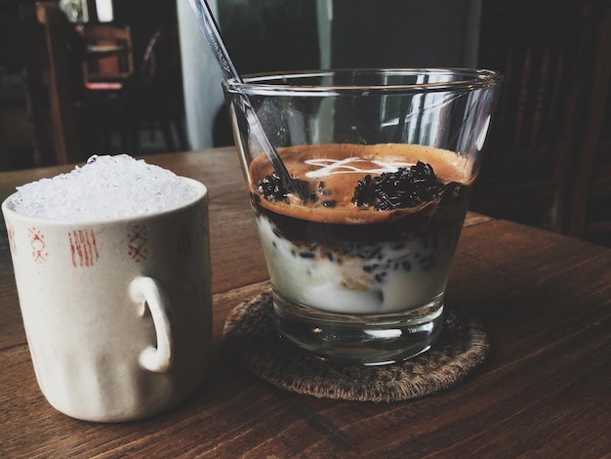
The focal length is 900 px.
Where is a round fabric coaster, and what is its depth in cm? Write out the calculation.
Location: (348, 378)
Edge pixels: (225, 345), (477, 364)
Apparent span = sqrt((477 - 225)^2 + (364 - 345)^2) = 253 px
True span: about 8.2 cm
Depth = focal length * true span / apparent span = 900 * 8.2 / 253 = 29.2 cm
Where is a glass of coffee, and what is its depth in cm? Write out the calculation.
Location: (361, 198)
Edge pixels: (349, 362), (370, 69)
Apparent span = sqrt((370 - 349)^2 + (362 - 69)^2) = 294 px
True span: about 9.7 cm
Depth = focal length * true span / apparent span = 900 * 9.7 / 294 = 29.7 cm
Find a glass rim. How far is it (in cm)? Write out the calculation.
Location: (336, 89)
Edge pixels: (223, 85), (502, 77)
Apparent span = sqrt((502 - 223)^2 + (85 - 77)^2) = 279 px
True span: about 9.1 cm
Depth = focal length * true span / apparent span = 900 * 9.1 / 279 = 29.4 cm
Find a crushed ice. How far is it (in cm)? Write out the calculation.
Location: (102, 191)
Edge pixels: (11, 199), (186, 184)
Apparent span = sqrt((186 - 11)^2 + (199 - 184)^2) = 176 px
True span: about 5.2 cm
Depth = focal length * true span / apparent span = 900 * 5.2 / 176 = 26.6 cm
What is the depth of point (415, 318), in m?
0.302
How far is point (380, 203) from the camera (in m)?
0.284
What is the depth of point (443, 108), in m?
0.294
